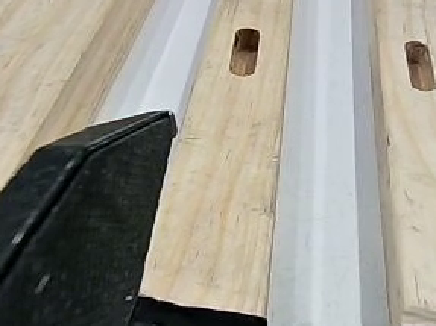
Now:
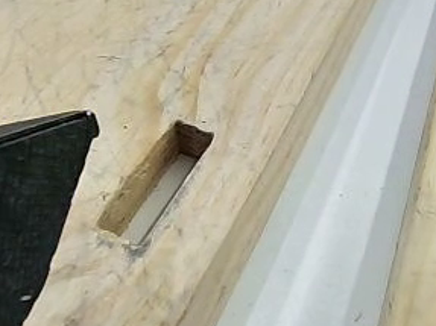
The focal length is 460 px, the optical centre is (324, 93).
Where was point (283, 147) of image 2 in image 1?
[58, 118]
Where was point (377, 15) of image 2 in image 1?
out of view
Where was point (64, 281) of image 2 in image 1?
out of view
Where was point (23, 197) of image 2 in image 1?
on the gripper
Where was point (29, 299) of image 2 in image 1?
on the gripper
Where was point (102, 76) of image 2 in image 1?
out of view
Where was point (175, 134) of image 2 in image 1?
out of view
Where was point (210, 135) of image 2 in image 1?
out of view
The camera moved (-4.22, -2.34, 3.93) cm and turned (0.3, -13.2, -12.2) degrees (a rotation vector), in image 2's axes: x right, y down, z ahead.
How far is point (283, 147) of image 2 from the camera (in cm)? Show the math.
In image 1: (58, 118)
Lens distortion: small
With the camera's turn undone = (58, 118) rotated by (-0.3, 13.2, 12.2) degrees = (185, 77)
Parallax in x = 185 − 283 = -98 px
Pixels from centre = 185 − 324 = -139 px
Depth = (focal length × move right − pixels from centre × move ahead) / parallax = (460 × (-4.22) − (-139) × 3.93) / (-98) = (-1941.2 − (-546.27)) / (-98) = -1394.93 / (-98) = 14.2 cm
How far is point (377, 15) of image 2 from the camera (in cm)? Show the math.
In image 1: out of view, so can't triangulate
Depth ≈ 22.7 cm
